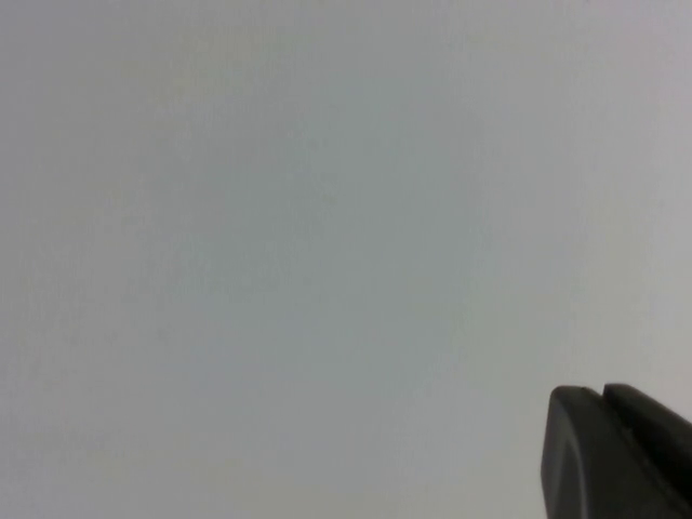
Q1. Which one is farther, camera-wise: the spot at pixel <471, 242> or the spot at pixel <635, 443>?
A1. the spot at pixel <471, 242>

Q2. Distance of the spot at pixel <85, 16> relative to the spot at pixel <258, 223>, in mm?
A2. 124 mm

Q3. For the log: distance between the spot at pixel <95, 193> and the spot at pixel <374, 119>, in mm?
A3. 140 mm

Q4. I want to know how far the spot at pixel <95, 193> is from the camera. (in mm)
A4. 318 mm

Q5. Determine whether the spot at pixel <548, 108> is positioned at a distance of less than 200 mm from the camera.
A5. no

